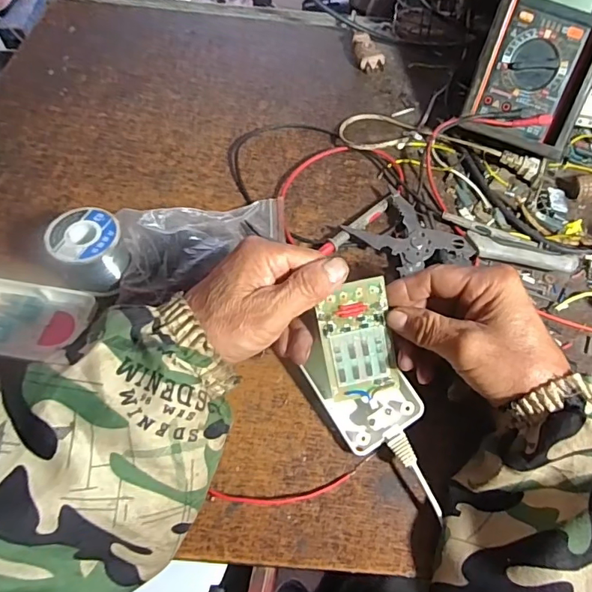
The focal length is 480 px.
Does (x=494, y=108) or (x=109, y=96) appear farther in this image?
(x=109, y=96)

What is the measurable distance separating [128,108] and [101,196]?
12.2cm

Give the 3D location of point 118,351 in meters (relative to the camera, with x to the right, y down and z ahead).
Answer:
(-0.097, 0.032, 0.280)

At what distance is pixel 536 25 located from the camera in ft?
1.412

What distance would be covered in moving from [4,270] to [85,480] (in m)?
0.241

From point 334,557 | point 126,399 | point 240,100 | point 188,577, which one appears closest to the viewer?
point 126,399

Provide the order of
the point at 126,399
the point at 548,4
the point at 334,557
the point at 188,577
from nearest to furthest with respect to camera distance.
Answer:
the point at 126,399, the point at 334,557, the point at 188,577, the point at 548,4

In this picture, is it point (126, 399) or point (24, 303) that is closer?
point (126, 399)

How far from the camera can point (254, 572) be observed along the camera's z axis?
0.374 meters

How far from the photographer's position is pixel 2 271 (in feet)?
1.423

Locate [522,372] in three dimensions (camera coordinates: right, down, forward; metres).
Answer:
(0.135, 0.045, 0.266)

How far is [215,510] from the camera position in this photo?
32.4 cm

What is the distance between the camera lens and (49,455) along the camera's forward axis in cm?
27.0

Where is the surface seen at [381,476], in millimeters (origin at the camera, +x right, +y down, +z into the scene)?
(61, 129, 328)

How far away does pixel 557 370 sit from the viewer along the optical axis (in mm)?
266

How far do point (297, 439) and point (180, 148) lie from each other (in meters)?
0.318

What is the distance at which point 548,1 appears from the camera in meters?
0.421

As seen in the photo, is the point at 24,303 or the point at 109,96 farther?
the point at 109,96

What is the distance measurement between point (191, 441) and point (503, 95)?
0.427 meters

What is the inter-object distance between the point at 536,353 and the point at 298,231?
0.241 meters

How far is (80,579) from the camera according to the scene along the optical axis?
28.4cm

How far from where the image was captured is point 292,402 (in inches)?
14.21

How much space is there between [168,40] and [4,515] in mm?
531
